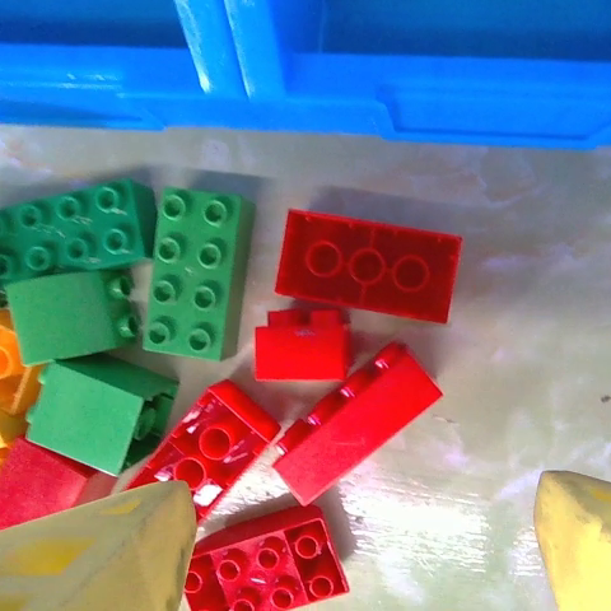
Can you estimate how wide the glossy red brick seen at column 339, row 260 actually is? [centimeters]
3.2 cm
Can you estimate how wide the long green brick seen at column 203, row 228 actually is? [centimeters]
3.4 cm
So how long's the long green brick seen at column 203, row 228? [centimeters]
6.3 cm
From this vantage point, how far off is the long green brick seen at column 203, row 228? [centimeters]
18.7 cm
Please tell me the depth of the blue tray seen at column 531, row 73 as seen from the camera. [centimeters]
14.0 cm
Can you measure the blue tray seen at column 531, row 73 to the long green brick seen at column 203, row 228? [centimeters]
12.3 cm
